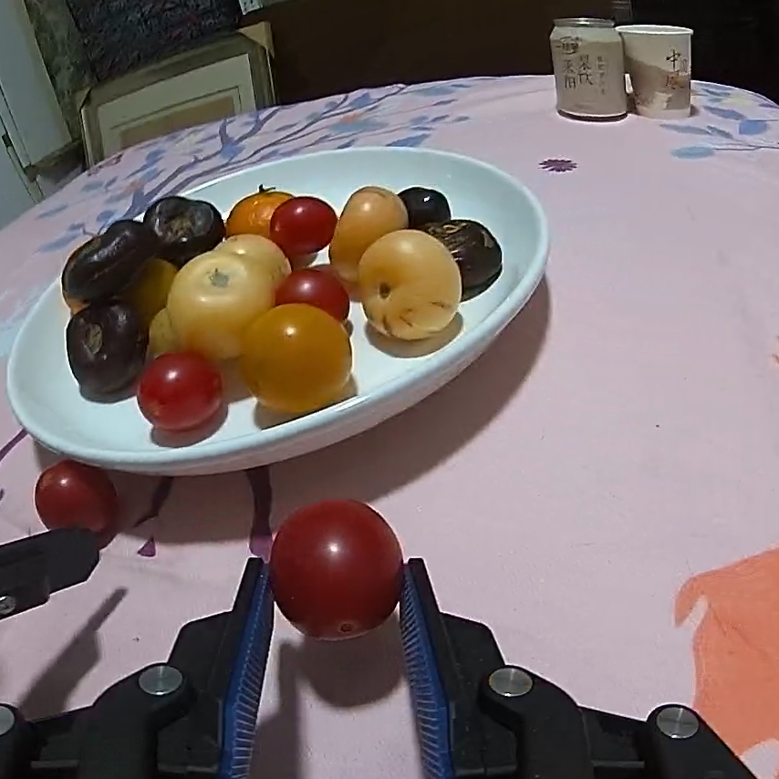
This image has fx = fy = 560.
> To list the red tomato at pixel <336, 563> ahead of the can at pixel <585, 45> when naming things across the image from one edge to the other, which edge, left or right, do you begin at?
Left
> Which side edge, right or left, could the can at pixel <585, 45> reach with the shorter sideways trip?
Right
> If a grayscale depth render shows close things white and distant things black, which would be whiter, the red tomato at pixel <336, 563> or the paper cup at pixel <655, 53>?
The red tomato
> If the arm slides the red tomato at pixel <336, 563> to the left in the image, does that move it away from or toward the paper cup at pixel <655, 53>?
Away from
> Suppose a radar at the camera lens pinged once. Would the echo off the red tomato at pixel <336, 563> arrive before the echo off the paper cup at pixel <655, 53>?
Yes
